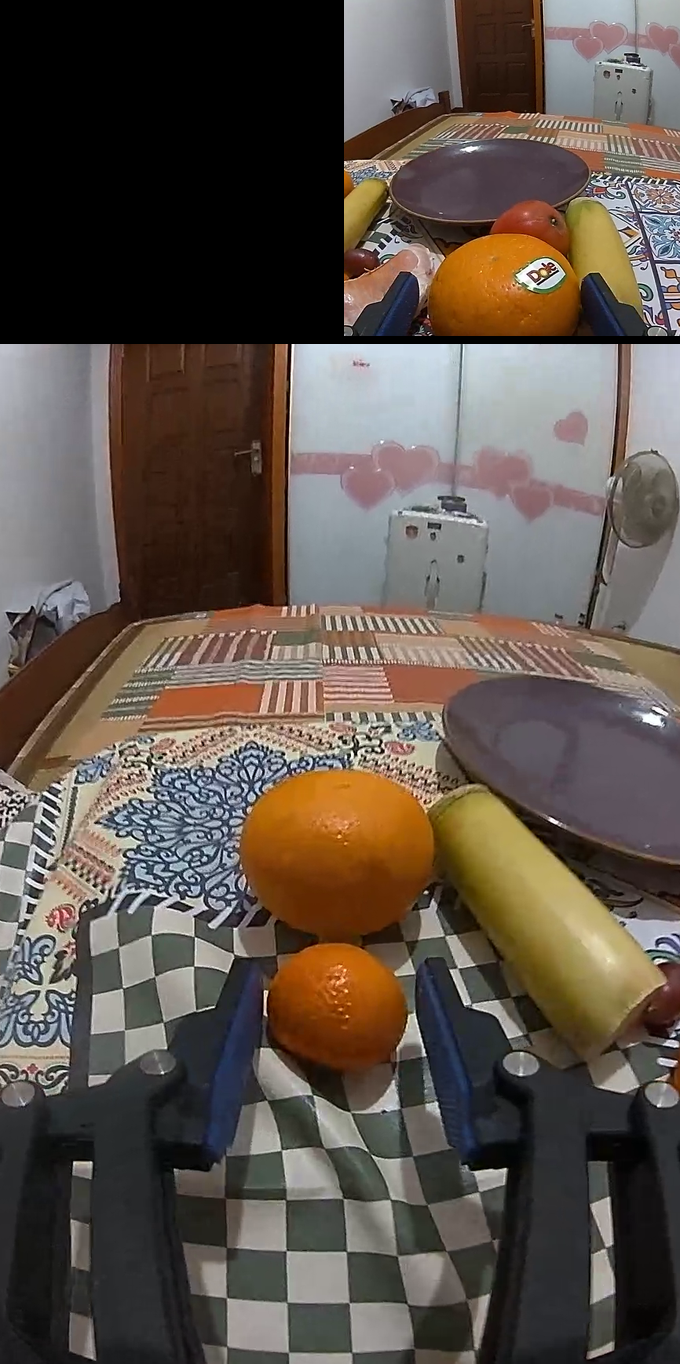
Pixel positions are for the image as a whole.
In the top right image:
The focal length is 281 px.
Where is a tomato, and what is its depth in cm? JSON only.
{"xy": [533, 220], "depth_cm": 15.3}
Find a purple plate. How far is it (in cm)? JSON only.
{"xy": [461, 180], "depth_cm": 29.3}
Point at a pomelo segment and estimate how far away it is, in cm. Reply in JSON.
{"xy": [347, 297], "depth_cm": 12.8}
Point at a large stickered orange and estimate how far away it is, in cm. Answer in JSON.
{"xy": [507, 301], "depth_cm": 9.3}
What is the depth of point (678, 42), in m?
1.435
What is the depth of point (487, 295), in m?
0.094
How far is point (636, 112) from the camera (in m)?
1.503
